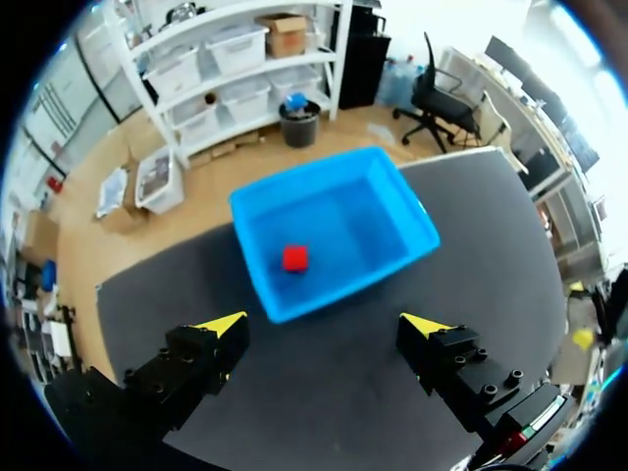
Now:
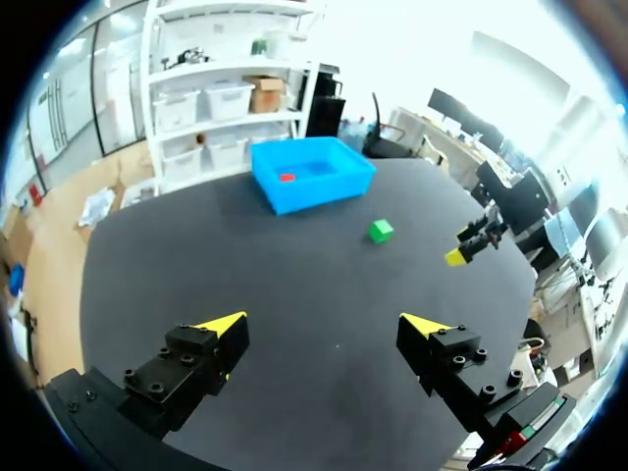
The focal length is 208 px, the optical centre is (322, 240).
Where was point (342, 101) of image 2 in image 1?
[387, 39]
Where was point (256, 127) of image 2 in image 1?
[280, 72]
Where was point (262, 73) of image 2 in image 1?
[280, 11]
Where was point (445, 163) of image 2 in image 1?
[508, 130]
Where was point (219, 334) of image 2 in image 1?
on the gripper
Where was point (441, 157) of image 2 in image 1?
[503, 124]
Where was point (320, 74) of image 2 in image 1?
[355, 8]
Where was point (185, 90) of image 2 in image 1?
[182, 50]
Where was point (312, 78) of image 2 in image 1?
[346, 14]
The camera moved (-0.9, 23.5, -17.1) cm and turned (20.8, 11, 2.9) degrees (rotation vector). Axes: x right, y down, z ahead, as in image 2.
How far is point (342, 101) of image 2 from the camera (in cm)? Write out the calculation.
In image 1: (387, 39)
Lens distortion: too large to triangulate
Estimated depth ~ 148.8 cm
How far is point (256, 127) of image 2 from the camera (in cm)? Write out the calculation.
In image 1: (280, 72)
Lens distortion: too large to triangulate
Estimated depth ~ 144.2 cm
